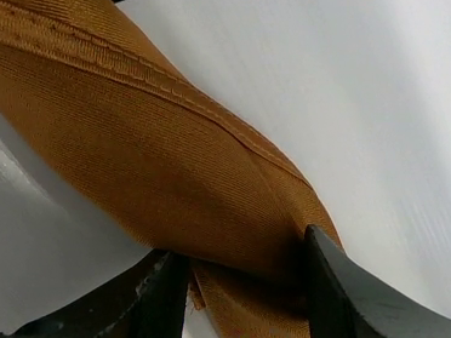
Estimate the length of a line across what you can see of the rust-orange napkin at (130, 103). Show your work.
Real size ≈ 3.9 cm
Edge pixels: (57, 172), (172, 65)
Apparent size = √((172 - 57)² + (172 - 65)²) = 157 px
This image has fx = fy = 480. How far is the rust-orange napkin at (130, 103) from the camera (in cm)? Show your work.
Distance from the camera = focal length · real size / apparent size = 480 · 3.9 / 157 = 11.9 cm
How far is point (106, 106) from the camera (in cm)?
11.0
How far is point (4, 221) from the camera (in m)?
0.120
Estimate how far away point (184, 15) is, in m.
0.149
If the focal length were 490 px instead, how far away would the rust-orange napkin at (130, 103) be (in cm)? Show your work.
Distance from the camera = focal length · real size / apparent size = 490 · 3.9 / 157 = 12.2 cm
